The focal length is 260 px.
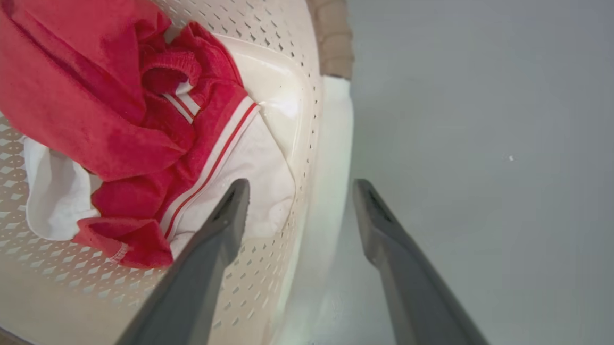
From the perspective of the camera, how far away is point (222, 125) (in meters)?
0.24

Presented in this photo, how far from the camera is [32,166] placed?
17.8cm

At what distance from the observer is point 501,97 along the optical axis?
0.21 meters

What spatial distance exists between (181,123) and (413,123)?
20.5 cm

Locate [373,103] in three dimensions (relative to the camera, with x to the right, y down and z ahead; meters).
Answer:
(0.057, -0.060, 0.231)

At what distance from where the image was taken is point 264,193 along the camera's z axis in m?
0.24

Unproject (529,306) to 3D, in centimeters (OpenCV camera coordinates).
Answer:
(20.3, 12.3, 23.8)

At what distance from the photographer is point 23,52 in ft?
0.51

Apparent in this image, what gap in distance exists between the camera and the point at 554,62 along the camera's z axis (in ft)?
0.67

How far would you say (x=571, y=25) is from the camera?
7.77 inches

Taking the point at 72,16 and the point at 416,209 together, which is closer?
the point at 72,16

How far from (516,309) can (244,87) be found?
327 mm

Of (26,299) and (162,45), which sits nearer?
(26,299)

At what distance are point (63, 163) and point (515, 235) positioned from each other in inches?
14.94

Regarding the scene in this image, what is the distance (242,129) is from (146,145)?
3.27 inches

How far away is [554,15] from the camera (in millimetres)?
198

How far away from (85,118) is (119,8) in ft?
0.27

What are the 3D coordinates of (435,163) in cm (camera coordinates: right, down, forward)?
(11.0, -0.8, 23.1)

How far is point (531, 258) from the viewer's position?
0.765ft

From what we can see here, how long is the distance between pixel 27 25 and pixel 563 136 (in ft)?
1.32
